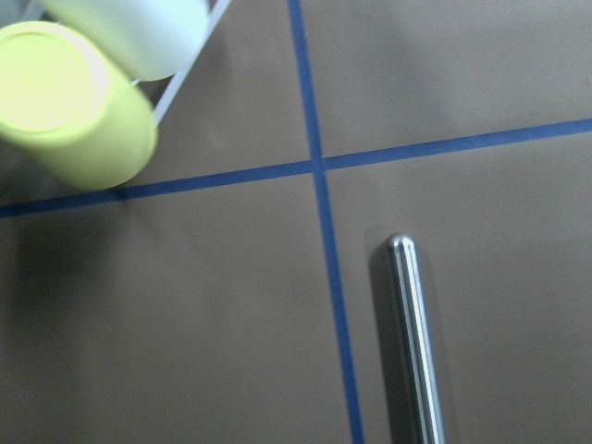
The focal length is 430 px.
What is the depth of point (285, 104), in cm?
33.3
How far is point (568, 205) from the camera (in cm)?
31.9
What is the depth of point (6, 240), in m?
0.354
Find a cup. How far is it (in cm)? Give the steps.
Pixel: (72, 111)
Opposite edges: (28, 155), (104, 56)
Apparent size = sqrt((104 - 28)^2 + (155 - 56)^2) = 125 px
Real size: about 5.7 cm
Depth = focal length * real size / apparent size = 430 * 5.7 / 125 = 19.6 cm
